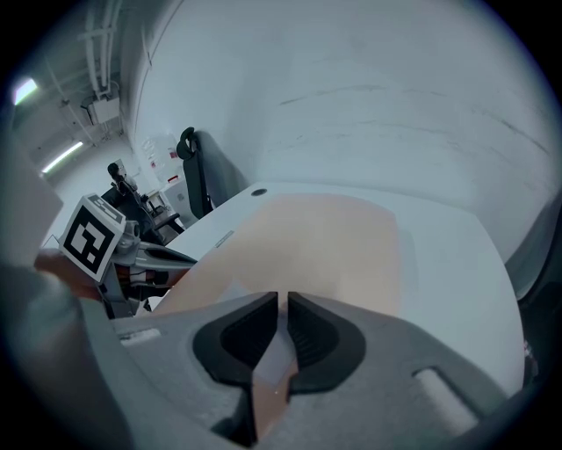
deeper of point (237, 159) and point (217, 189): point (217, 189)
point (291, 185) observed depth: 53.5cm
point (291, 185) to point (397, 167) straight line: 39.0cm
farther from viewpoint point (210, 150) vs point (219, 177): point (219, 177)
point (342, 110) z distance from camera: 31.6cm
